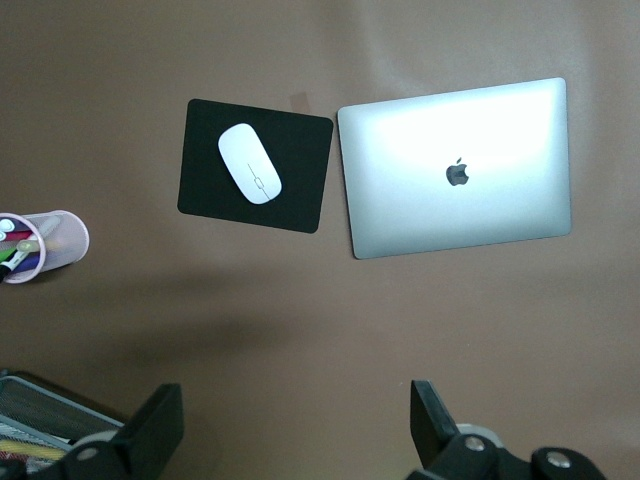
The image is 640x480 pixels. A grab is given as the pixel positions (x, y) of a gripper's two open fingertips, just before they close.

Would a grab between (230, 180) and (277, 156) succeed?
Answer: Yes

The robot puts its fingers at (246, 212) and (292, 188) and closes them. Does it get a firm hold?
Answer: No

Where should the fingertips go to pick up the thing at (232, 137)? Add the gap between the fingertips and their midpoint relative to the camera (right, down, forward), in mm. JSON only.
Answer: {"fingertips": [[228, 178], [275, 151]], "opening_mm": 76, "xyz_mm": [-100, -111, 542]}

